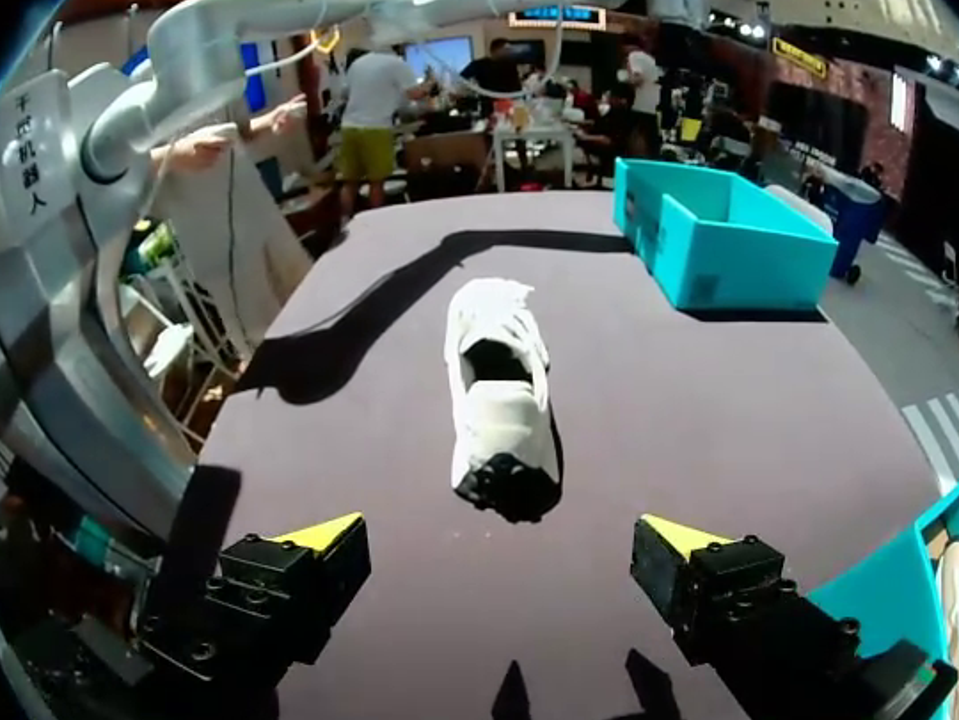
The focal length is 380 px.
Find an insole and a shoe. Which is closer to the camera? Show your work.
Insole: pixel (491, 358), depth ≈ 32.0 cm
Shoe: pixel (507, 468), depth ≈ 25.9 cm
Depths: 25.9 < 32.0
Closer to the camera: shoe
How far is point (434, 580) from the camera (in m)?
0.266
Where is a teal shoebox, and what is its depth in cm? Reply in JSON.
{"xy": [716, 240], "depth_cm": 40.7}
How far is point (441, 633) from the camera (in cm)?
23.4
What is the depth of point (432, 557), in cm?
28.0
